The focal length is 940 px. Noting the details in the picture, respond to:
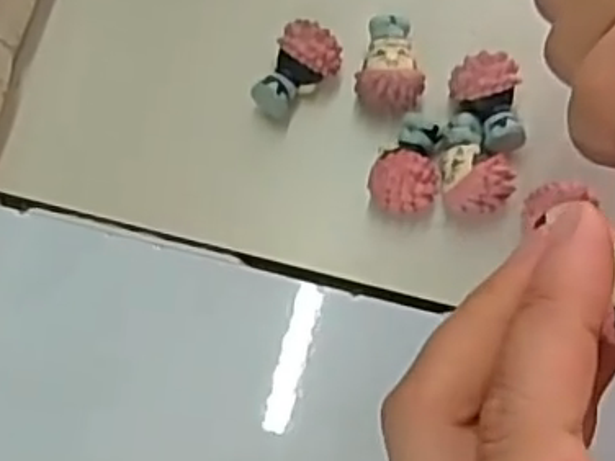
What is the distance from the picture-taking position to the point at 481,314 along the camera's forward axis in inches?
6.62

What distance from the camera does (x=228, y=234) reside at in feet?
0.93

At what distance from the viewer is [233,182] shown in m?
0.29

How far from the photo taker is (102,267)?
11.08 inches

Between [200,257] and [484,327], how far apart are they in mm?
130

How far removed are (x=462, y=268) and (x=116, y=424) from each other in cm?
10.9

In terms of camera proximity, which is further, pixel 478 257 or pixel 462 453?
pixel 478 257

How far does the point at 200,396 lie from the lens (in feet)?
0.89

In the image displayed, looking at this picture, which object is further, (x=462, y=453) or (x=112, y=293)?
(x=112, y=293)

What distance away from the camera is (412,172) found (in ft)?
0.87

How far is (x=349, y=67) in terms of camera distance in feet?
0.95

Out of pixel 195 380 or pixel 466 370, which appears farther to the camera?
pixel 195 380

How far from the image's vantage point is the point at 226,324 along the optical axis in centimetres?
27.5

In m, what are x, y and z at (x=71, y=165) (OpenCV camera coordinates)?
(-0.074, -0.020, 0.291)

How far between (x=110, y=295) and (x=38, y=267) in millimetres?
24

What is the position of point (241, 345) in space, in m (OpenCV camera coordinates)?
(-0.019, 0.034, 0.273)

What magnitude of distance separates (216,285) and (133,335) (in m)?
0.03

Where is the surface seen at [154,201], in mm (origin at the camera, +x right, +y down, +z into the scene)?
(-47, -9, 286)

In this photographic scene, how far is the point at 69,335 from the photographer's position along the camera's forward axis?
27.8cm

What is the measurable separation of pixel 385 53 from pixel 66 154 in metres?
0.10

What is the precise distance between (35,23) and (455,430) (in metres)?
0.20
